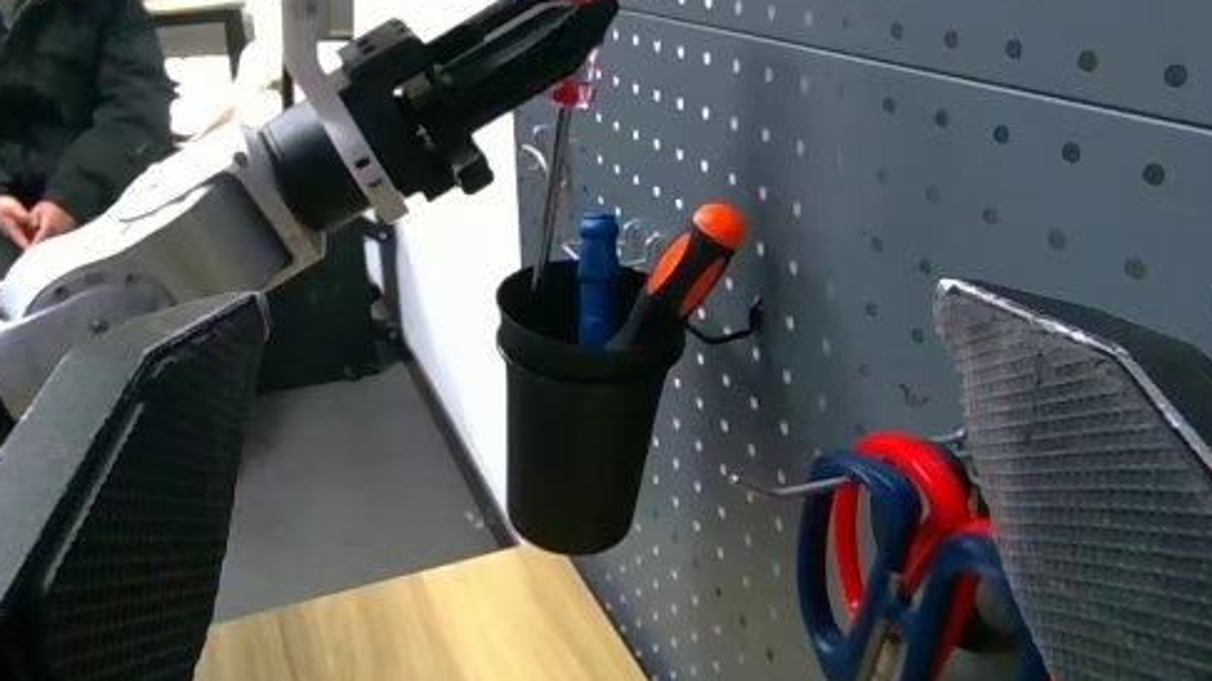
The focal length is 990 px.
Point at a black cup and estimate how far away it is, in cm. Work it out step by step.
Position in the image: (569, 425)
Edge pixels: (507, 411), (659, 403)
Size in the image = sqrt((659 - 507)^2 + (411 - 403)^2) = 152 px
Actual size ≈ 6.9 cm
Depth = focal length * actual size / size in the image = 990 * 6.9 / 152 = 44.9 cm
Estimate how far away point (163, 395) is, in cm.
7.6
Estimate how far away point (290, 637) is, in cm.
62.7
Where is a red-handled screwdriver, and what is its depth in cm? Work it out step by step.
Position in the image: (704, 250)
Edge pixels: (638, 346), (731, 207)
Size in the image = sqrt((731 - 638)^2 + (346 - 207)^2) = 167 px
Actual size ≈ 7.0 cm
Depth = focal length * actual size / size in the image = 990 * 7.0 / 167 = 41.5 cm
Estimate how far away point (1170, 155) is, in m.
0.23
